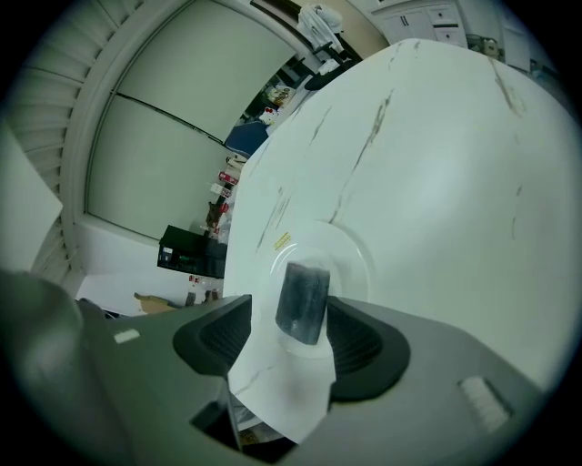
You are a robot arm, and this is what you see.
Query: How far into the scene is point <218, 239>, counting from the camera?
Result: ~1.62 meters
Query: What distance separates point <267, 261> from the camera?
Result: ~0.22 meters
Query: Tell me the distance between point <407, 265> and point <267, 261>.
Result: ~0.19 meters
